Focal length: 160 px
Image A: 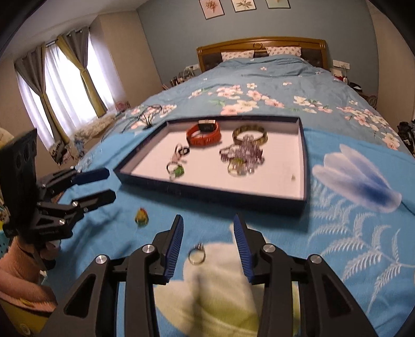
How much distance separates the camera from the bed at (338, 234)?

11 cm.

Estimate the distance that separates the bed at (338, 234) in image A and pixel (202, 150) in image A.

24 cm.

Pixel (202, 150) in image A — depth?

29 cm.

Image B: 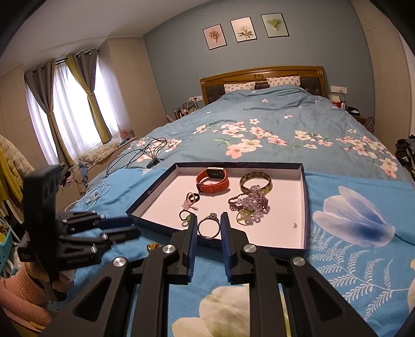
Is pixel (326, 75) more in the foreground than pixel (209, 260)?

No.

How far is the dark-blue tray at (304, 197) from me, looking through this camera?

21 cm.

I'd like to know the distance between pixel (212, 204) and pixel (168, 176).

15 cm.

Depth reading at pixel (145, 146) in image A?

33 cm.

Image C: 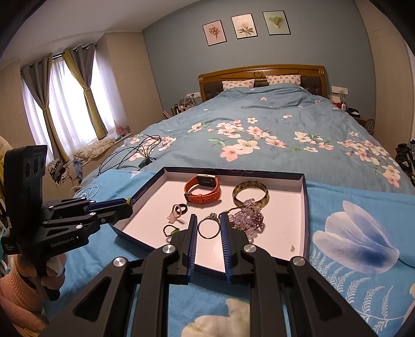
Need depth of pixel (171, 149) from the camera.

69 cm.

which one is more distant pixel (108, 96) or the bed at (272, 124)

Pixel (108, 96).

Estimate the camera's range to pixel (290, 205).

23 cm.

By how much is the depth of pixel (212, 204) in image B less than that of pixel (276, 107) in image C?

89 cm.

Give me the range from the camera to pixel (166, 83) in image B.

259 cm.

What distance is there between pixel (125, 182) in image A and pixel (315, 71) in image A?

182 cm.

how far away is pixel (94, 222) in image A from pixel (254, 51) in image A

226 cm.

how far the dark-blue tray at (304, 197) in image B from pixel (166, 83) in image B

300 cm.

